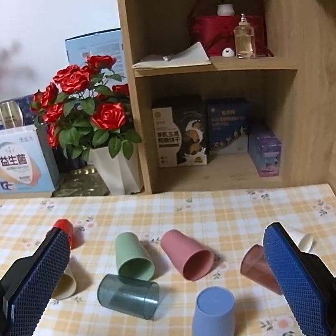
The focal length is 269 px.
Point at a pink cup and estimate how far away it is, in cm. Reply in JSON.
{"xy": [187, 255], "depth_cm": 45.8}
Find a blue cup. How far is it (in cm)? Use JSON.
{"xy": [213, 317], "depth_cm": 30.4}
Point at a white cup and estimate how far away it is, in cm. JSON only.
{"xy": [302, 238], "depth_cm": 45.9}
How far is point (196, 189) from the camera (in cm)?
81.3
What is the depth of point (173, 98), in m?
0.942
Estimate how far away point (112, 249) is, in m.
0.582
